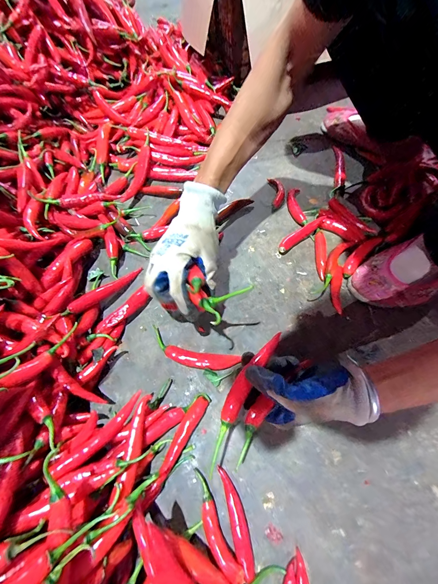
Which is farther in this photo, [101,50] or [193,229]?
[101,50]

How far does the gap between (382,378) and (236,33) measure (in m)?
0.745

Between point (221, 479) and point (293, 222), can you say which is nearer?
point (221, 479)

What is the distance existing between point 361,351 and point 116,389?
356 millimetres

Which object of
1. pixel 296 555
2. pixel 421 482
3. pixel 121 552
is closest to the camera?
pixel 121 552

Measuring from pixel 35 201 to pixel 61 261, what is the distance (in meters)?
0.116

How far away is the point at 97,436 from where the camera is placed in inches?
11.32

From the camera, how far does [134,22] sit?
2.056 ft

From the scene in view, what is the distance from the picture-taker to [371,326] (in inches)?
15.56

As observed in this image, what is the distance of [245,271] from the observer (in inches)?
17.37

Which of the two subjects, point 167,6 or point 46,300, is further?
point 167,6

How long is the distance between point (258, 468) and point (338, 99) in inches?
32.20

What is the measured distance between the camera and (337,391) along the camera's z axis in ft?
0.882

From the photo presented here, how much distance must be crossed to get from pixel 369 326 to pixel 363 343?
32 mm

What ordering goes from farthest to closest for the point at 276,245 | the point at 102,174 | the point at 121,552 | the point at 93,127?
the point at 93,127 → the point at 102,174 → the point at 276,245 → the point at 121,552

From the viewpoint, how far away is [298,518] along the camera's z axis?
0.294 metres

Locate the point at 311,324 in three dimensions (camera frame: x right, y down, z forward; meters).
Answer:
(0.144, 0.051, 0.397)

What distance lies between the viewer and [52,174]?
508 millimetres

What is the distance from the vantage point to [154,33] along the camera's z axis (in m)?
0.667

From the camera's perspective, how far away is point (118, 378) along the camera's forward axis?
14.37 inches

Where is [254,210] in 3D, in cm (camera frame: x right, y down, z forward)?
(7.0, -16.0, 50.0)

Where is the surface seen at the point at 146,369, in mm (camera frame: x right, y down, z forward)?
(-104, 113, 371)

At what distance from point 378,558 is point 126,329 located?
40.9 cm
